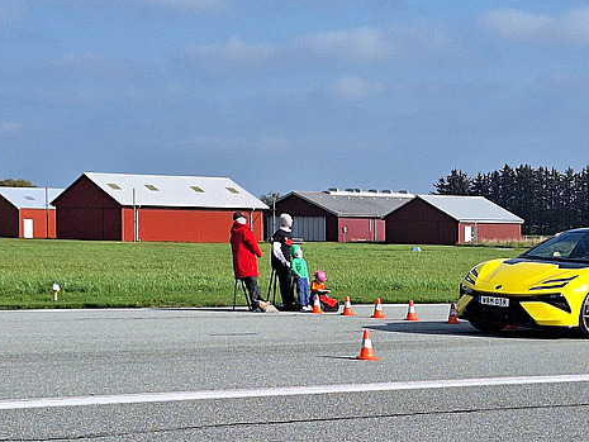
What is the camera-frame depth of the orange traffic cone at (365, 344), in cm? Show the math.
Edge pixels: (366, 329), (366, 360)
Actual span parallel to the image plane ≈ 30.9 cm
Span in pixels = 360 − 329 = 31 px
Focal length ≈ 1080 px
Distance = focal length × actual span / span in pixels = 1080 × 30.9 / 31 = 1076.5 cm
